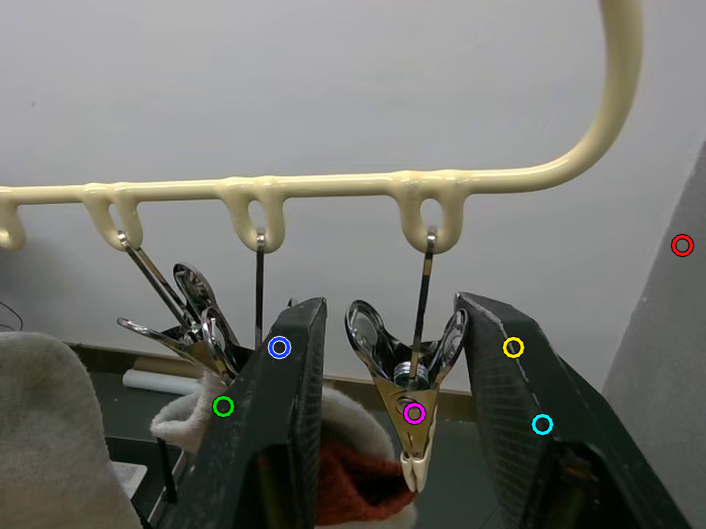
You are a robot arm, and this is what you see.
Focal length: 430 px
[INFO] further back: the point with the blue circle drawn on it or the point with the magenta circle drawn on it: the point with the magenta circle drawn on it
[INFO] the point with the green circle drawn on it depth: 66 mm
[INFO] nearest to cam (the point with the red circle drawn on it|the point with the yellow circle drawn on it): the point with the yellow circle drawn on it
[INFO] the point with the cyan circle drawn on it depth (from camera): 62 mm
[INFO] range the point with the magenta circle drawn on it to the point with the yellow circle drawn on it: 43 mm
